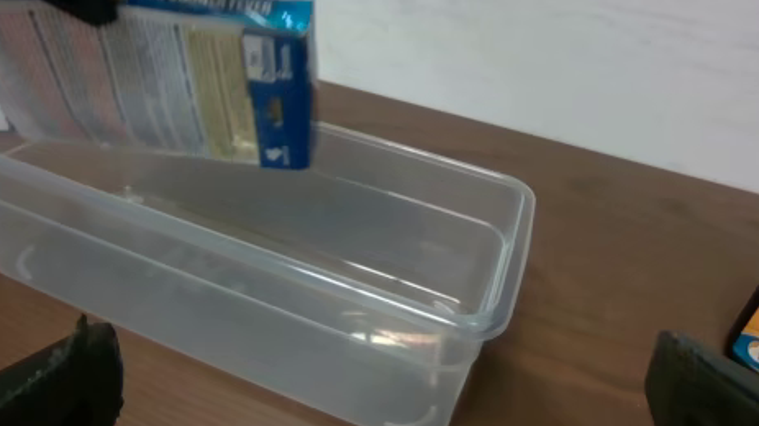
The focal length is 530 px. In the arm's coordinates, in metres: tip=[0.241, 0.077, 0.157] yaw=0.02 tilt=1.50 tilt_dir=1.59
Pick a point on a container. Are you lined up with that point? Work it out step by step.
Container: at (325, 277)
Going straight down, the gripper lands: below the picture
Error right in the picture: about -0.020 m
Error up in the picture: about 0.108 m
Picture right, in the arm's axes = (cos(yaw), sin(yaw)) = (cos(0.02), sin(0.02)) = (1.000, 0.020)
Picture up, in the arm's axes = (-sin(yaw), cos(yaw)) = (-0.020, 1.000)
Move = error right * picture right + error up * picture up = -0.020 * (1.000, 0.020) + 0.108 * (-0.020, 1.000) = (-0.022, 0.108) m
New position = tip + move = (0.241, 0.077) + (-0.022, 0.108) = (0.219, 0.185) m
Distance to move = sqrt((-0.022)^2 + 0.108^2) = 0.110 m
Lined up (within 0.02 m)? 0.110 >= 0.02, so no
